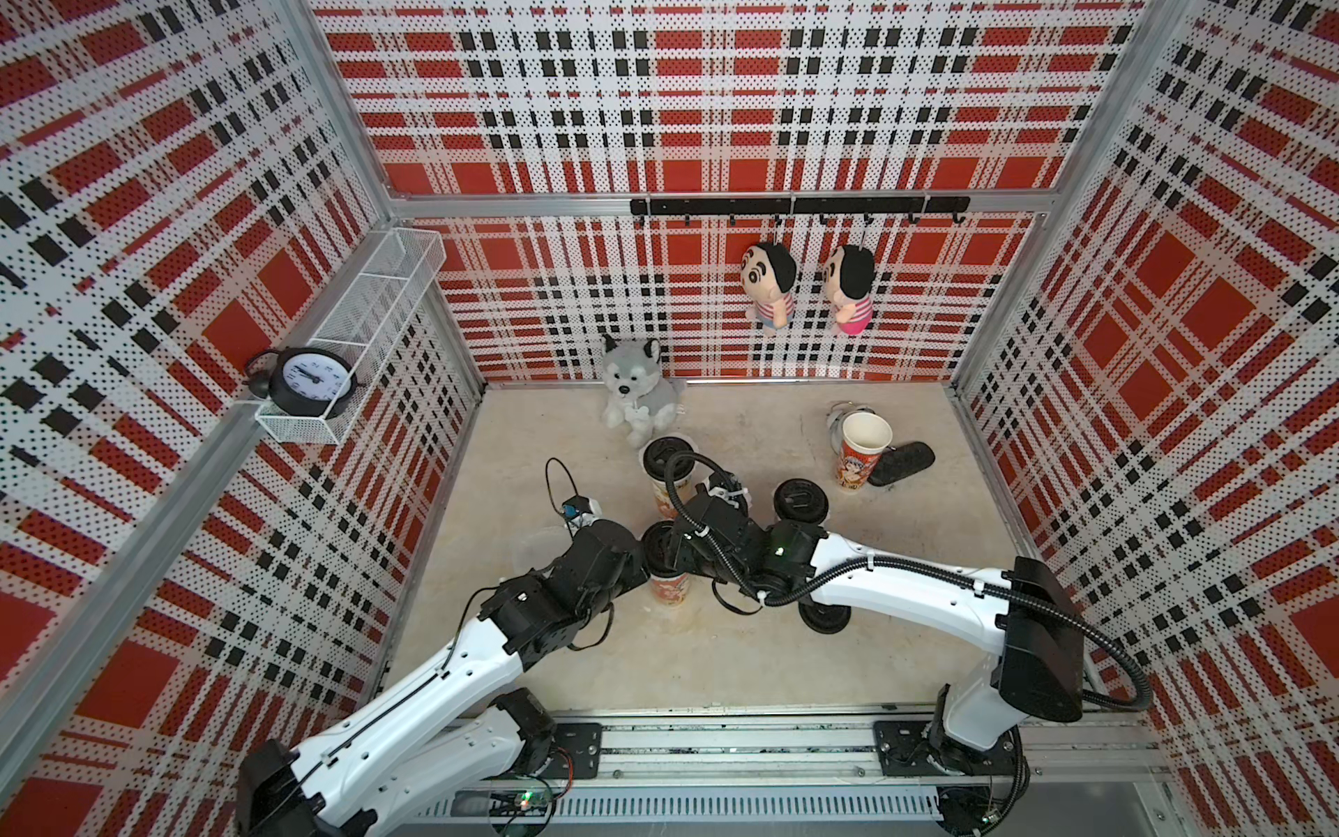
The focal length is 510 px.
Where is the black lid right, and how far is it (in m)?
(805, 495), 0.823 m
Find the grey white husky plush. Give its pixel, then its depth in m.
(642, 397), 1.050 m
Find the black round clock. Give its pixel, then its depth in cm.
(309, 382), 65.2 cm
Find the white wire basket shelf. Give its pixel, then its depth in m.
(334, 379), 0.676 m
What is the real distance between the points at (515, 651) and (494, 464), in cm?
66.2
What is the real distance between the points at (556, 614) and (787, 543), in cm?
25.9
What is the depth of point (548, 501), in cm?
67.4
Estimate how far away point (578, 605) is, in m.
0.562
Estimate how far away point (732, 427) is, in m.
1.156
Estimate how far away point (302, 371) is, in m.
0.648
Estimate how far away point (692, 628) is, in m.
0.865
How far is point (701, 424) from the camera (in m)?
1.157
